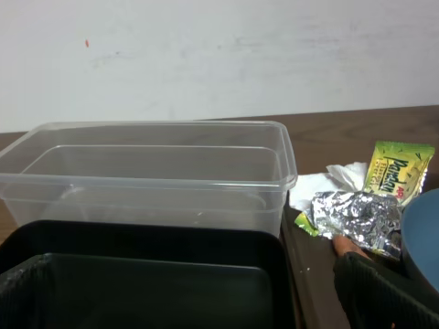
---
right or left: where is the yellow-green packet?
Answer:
right
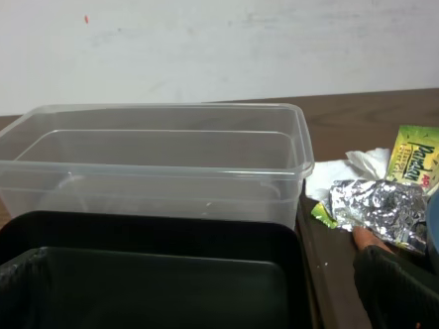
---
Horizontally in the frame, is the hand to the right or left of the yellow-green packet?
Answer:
left
